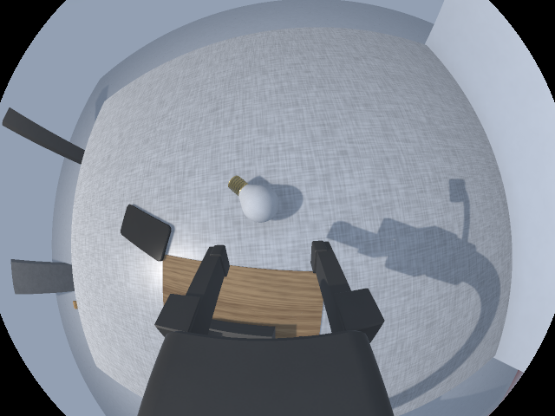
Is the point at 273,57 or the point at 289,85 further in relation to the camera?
the point at 273,57

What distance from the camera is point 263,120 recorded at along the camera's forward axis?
0.341 meters

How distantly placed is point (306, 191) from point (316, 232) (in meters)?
0.069

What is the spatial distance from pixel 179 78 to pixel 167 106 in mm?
121

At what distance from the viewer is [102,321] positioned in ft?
0.990

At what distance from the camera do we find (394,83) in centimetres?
33.0

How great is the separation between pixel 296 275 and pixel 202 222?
0.616ft

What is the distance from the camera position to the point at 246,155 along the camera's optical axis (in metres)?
0.330

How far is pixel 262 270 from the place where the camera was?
0.286 m

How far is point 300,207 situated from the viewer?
30.0 cm

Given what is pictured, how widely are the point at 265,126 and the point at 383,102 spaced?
274 mm

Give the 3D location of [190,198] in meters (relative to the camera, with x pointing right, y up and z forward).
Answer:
(-0.167, 0.017, 0.327)

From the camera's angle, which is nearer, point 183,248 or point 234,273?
point 234,273

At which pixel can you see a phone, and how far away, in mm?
[146,232], 316 mm

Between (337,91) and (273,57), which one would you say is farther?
(273,57)

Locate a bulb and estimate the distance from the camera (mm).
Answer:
(255, 199), 252 mm

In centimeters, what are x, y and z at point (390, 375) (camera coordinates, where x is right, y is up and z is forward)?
(23.1, -34.3, 21.3)

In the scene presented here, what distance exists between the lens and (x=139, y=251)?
0.322 m

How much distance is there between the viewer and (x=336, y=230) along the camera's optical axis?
0.941 feet
